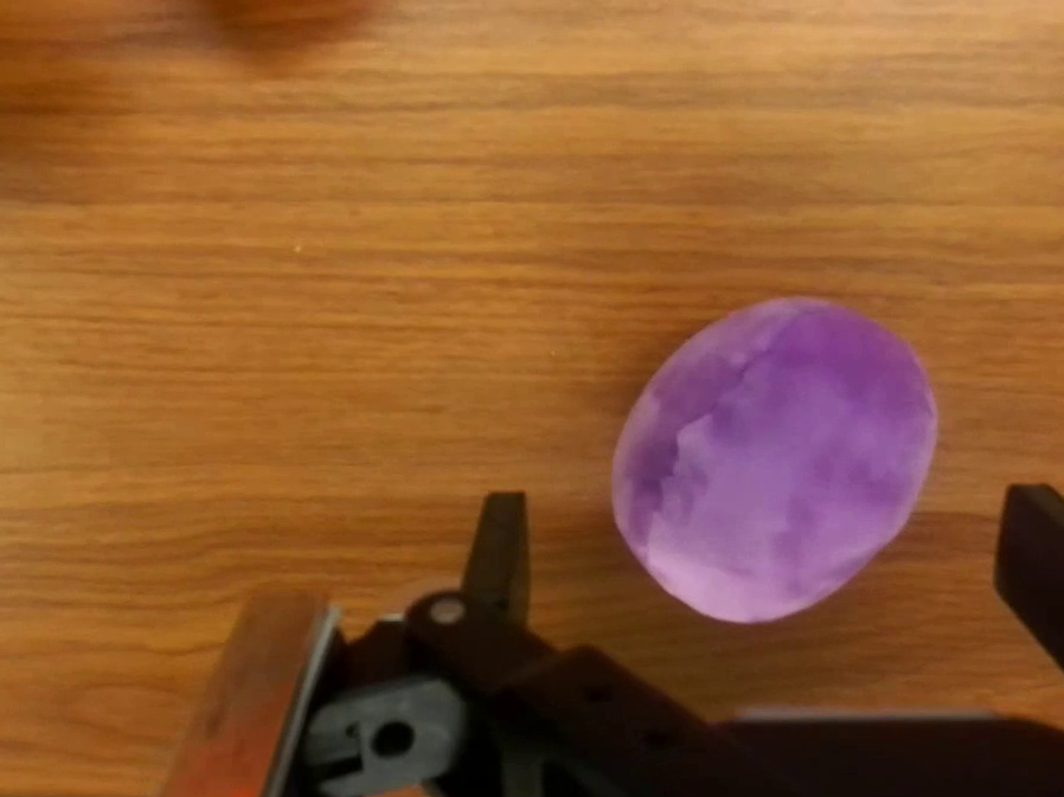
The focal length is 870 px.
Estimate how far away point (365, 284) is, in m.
0.214
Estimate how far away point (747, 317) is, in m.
0.184
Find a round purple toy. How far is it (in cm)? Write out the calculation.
Pixel: (779, 462)
Opposite edges: (652, 577), (894, 335)
Size in pixels = sqrt((894 - 652)^2 + (577 - 335)^2) = 342 px
True size: about 7.0 cm
Depth = focal length * true size / size in pixels = 870 * 7.0 / 342 = 17.8 cm
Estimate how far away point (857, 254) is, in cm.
20.9
